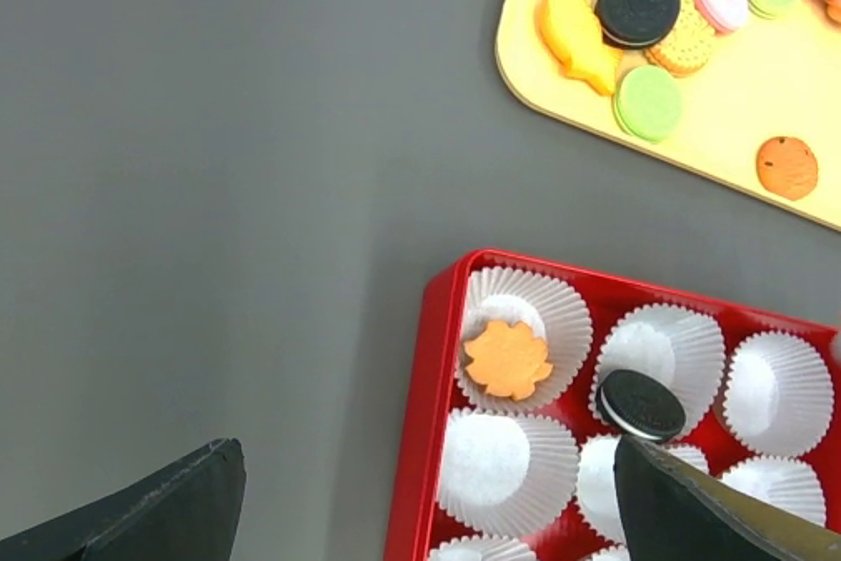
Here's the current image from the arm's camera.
Moving right, would the gripper be retreating from the black cookie at (638, 7)? No.
to line up with the green cookie at (650, 95), should the gripper go left or right? Right.
For reaching the green cookie at (650, 95), does the black cookie at (638, 7) go up or down in the picture? Down.
